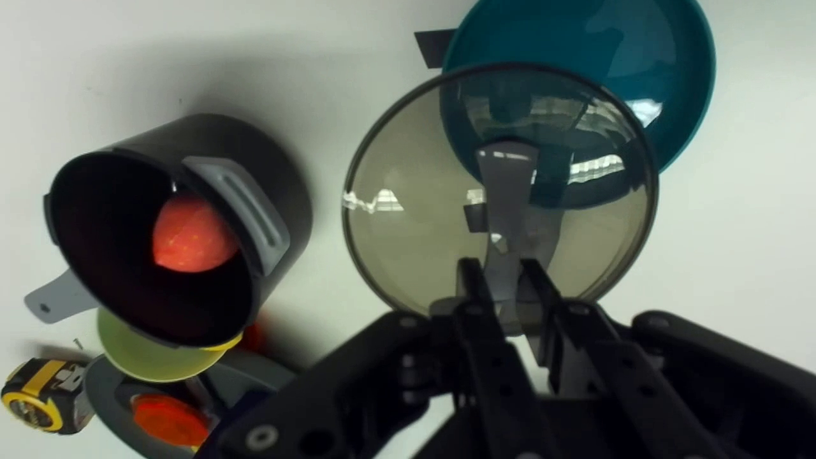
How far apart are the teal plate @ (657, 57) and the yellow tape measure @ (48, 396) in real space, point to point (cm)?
Around 53.6 cm

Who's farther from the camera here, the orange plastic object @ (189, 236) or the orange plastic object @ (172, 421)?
The orange plastic object @ (172, 421)

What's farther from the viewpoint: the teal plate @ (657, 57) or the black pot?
The black pot

